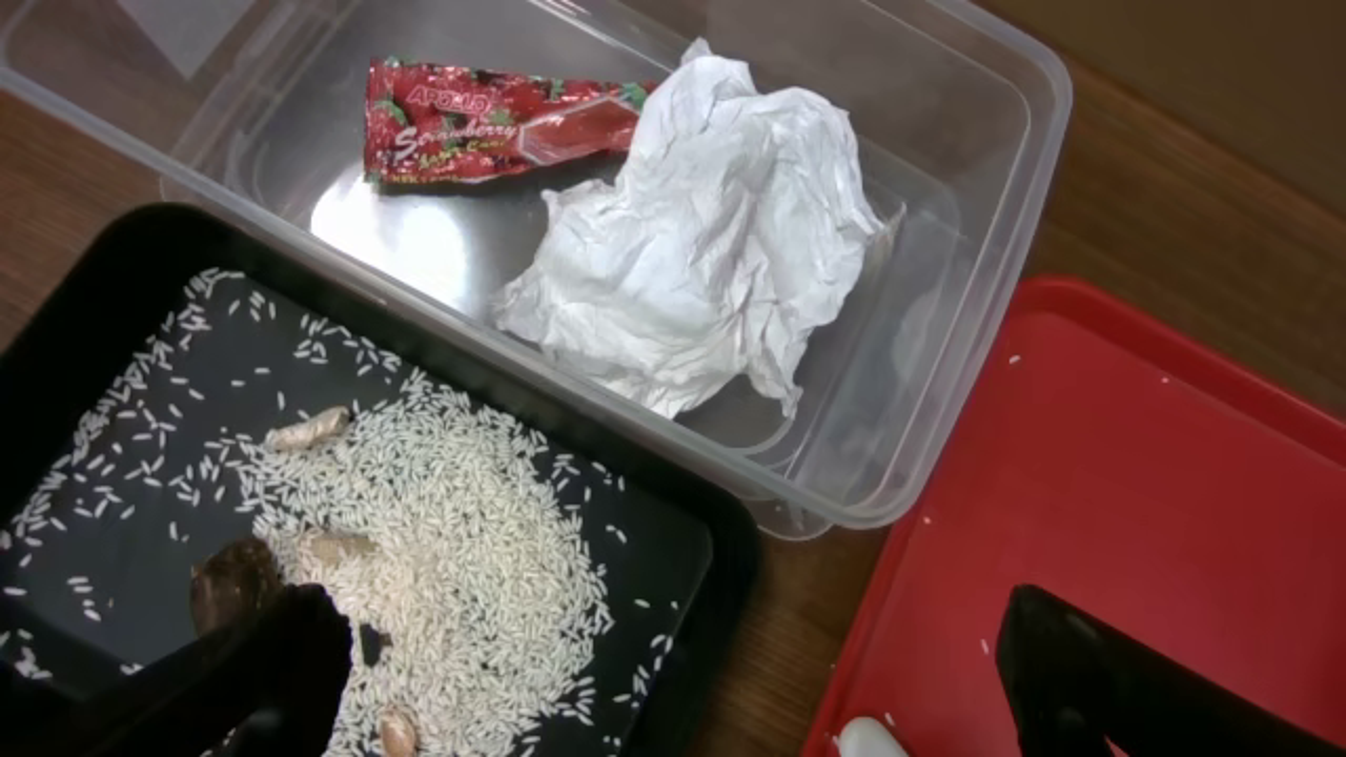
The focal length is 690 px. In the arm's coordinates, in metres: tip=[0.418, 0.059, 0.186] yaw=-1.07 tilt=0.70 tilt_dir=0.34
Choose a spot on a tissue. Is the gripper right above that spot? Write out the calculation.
Tissue: pixel (688, 274)
Spot straight below the gripper: (609, 567)
Gap right in the image ≈ 0.026 m
Gap up in the image ≈ 0.112 m
Image right, in the arm's axes = (cos(yaw), sin(yaw)) = (cos(-1.07), sin(-1.07)) = (0.480, -0.877)
Image up, in the arm's axes = (-sin(yaw), cos(yaw)) = (0.877, 0.480)
Move = gap right * image right + gap up * image up = 0.026 * (0.480, -0.877) + 0.112 * (0.877, 0.480) = (0.111, 0.031) m
Target = tip + move = (0.418, 0.059) + (0.111, 0.031) = (0.529, 0.090) m
Distance to move = sqrt(0.111^2 + 0.031^2) = 0.115 m
Lined up (within 0.02 m)? 0.115 >= 0.02, so no
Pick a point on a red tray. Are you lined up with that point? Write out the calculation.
Red tray: pixel (1138, 486)
Spot straight below the gripper: (609, 567)
Gap right in the image ≈ 0.249 m
Gap up in the image ≈ 0.036 m
Image right, in the arm's axes = (cos(yaw), sin(yaw)) = (cos(-1.07), sin(-1.07)) = (0.480, -0.877)
Image up, in the arm's axes = (-sin(yaw), cos(yaw)) = (0.877, 0.480)
Move = gap right * image right + gap up * image up = 0.249 * (0.480, -0.877) + 0.036 * (0.877, 0.480) = (0.151, -0.201) m
Target = tip + move = (0.418, 0.059) + (0.151, -0.201) = (0.569, -0.142) m
Distance to move = sqrt(0.151^2 + (-0.201)^2) = 0.251 m
Lined up (within 0.02 m)? 0.251 >= 0.02, so no
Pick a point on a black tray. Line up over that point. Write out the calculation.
Black tray: pixel (684, 566)
Spot straight below the gripper: (609, 567)
Gap right in the image ≈ 0.031 m
Gap up in the image ≈ 0.001 m
Image right, in the arm's axes = (cos(yaw), sin(yaw)) = (cos(-1.07), sin(-1.07)) = (0.480, -0.877)
Image up, in the arm's axes = (-sin(yaw), cos(yaw)) = (0.877, 0.480)
Move = gap right * image right + gap up * image up = 0.031 * (0.480, -0.877) + 0.001 * (0.877, 0.480) = (0.016, -0.027) m
Target = tip + move = (0.418, 0.059) + (0.016, -0.027) = (0.434, 0.032) m
Distance to move = sqrt(0.016^2 + (-0.027)^2) = 0.031 m
Lined up already (within 0.02 m)? 0.031 >= 0.02, so no
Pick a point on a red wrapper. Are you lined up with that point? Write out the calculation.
Red wrapper: pixel (465, 125)
Spot straight below the gripper: (609, 567)
Gap right in the image ≈ -0.069 m
Gap up in the image ≈ 0.191 m
Image right, in the arm's axes = (cos(yaw), sin(yaw)) = (cos(-1.07), sin(-1.07)) = (0.480, -0.877)
Image up, in the arm's axes = (-sin(yaw), cos(yaw)) = (0.877, 0.480)
Move = gap right * image right + gap up * image up = -0.069 * (0.480, -0.877) + 0.191 * (0.877, 0.480) = (0.134, 0.152) m
Target = tip + move = (0.418, 0.059) + (0.134, 0.152) = (0.552, 0.211) m
Distance to move = sqrt(0.134^2 + 0.152^2) = 0.203 m
Lined up (within 0.02 m)? 0.203 >= 0.02, so no
